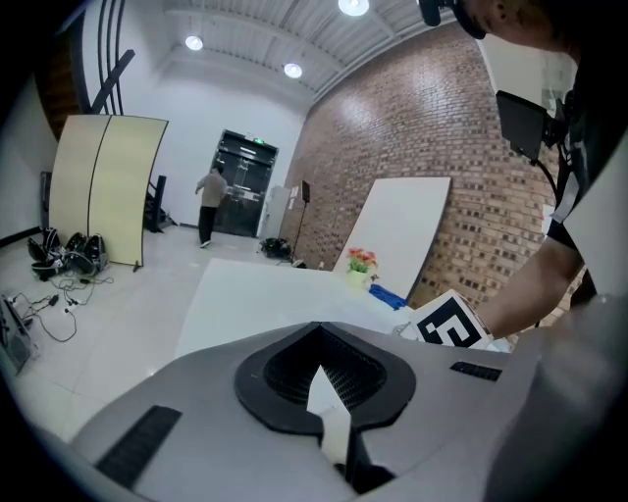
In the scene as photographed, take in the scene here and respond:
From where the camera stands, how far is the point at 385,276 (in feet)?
4.05

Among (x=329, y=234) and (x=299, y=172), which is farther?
(x=299, y=172)

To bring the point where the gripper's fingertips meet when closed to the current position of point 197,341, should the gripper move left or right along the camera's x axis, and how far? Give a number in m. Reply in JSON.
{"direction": "left", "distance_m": 0.217}

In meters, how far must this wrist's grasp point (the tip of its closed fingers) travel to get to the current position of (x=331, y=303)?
0.40

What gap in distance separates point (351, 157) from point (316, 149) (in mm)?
1623

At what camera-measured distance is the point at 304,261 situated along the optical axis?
2.99m

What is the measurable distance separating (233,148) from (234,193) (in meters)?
1.51

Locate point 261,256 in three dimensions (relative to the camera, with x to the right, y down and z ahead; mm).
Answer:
(-1353, 144, 3447)

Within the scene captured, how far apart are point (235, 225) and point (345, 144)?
13.863ft

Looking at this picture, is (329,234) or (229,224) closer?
(329,234)

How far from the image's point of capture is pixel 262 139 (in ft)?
13.68

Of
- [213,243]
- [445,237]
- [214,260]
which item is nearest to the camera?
[214,260]

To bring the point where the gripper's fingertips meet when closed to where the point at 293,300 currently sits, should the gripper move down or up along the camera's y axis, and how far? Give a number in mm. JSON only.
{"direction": "down", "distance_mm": 101}

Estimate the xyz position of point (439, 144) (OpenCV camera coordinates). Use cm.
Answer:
(126.2, -110.5, 109.0)

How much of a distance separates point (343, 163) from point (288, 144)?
3573 mm

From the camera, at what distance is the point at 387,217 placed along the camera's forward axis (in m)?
1.42

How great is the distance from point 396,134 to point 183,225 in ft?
18.89

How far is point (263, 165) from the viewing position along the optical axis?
455.6 cm

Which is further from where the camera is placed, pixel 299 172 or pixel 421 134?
pixel 299 172

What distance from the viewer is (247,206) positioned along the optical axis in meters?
4.74

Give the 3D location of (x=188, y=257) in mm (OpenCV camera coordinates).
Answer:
(-2265, 123, 2137)

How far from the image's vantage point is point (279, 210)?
170.78 inches

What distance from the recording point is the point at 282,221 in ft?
14.67

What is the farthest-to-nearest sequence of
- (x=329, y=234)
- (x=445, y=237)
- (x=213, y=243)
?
(x=213, y=243) → (x=329, y=234) → (x=445, y=237)

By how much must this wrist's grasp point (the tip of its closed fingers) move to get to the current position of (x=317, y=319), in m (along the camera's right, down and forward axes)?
(-0.009, 0.132, 0.269)

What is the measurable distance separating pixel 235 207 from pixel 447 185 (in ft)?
17.56

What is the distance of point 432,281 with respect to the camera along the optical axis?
111.7cm
